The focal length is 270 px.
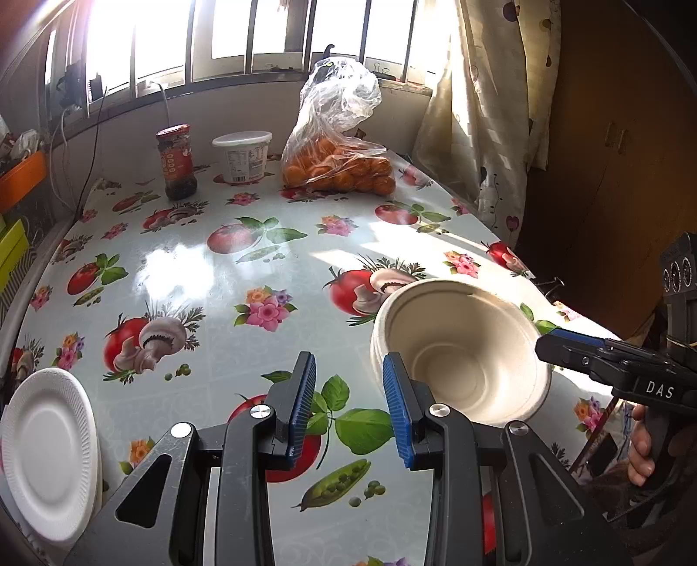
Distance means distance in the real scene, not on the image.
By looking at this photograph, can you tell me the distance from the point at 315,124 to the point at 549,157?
2.828 ft

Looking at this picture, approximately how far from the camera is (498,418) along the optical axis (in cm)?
13.6

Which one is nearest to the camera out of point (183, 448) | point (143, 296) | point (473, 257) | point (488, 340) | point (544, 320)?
point (183, 448)

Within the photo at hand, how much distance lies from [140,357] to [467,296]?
29.5 cm

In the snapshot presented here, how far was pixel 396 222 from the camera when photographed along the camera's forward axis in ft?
1.275

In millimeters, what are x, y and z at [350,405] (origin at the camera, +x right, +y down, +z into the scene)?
(3, 85, 189)

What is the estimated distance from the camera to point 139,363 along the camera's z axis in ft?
0.602

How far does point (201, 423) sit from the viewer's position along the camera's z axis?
0.528 feet

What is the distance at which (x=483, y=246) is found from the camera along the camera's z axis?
373 millimetres

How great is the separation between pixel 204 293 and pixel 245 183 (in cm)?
30.4

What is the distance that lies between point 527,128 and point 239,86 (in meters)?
0.687

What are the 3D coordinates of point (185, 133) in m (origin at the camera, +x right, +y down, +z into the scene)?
(-0.281, -0.278, 0.344)

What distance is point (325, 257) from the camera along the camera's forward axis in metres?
0.311

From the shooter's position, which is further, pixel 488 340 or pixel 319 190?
pixel 319 190

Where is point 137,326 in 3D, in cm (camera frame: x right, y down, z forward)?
(-21.3, 3.4, 21.0)

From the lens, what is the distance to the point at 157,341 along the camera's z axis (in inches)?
8.02

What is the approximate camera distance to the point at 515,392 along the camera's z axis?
0.152 m

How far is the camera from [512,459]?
2.03 inches

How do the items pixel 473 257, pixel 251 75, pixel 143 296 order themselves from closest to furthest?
pixel 143 296 < pixel 473 257 < pixel 251 75

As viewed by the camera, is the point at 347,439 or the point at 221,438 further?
the point at 347,439

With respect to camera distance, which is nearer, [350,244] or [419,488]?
[419,488]

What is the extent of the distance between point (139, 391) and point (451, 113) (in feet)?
2.764

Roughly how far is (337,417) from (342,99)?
15.70 inches
